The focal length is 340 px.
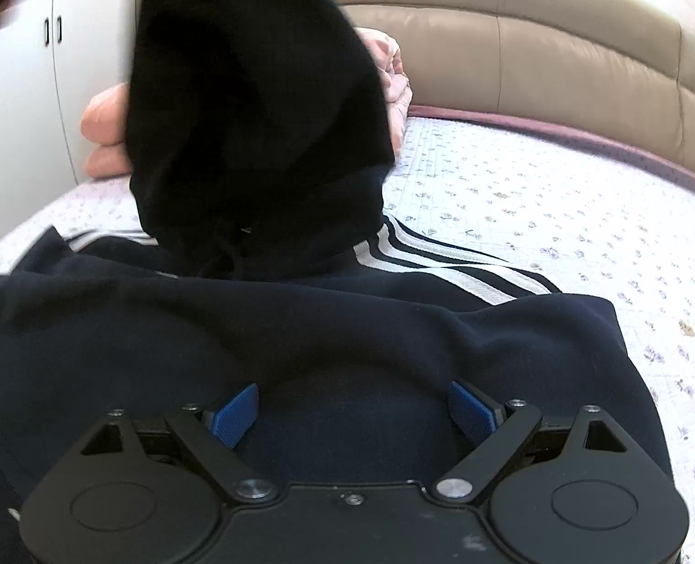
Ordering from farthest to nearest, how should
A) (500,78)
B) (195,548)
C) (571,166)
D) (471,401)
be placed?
(500,78) > (571,166) > (471,401) > (195,548)

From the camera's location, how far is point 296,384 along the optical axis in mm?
123

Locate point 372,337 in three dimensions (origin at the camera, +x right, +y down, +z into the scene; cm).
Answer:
(0.9, 2.1, 12.7)

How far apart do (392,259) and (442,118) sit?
68.6 cm

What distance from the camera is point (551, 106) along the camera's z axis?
69.0 centimetres

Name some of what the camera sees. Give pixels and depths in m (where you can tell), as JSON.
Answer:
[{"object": "floral sheet", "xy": [559, 215], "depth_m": 0.321}, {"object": "lifted hood", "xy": [256, 124]}, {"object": "dark navy hoodie", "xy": [306, 335], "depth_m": 0.127}]

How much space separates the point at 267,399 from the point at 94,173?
2.242ft

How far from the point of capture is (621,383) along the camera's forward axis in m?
0.106

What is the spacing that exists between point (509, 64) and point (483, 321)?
87.5cm

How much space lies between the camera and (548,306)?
0.451 ft

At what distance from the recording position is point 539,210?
33.0cm

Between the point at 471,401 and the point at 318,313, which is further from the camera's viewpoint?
the point at 318,313

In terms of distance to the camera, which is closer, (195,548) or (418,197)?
(195,548)

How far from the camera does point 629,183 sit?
0.488m

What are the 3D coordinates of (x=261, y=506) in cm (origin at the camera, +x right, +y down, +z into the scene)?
(-1.5, 3.9, 4.8)

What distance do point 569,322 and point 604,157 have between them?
0.821 m

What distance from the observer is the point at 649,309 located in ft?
0.623

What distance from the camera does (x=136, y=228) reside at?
322mm
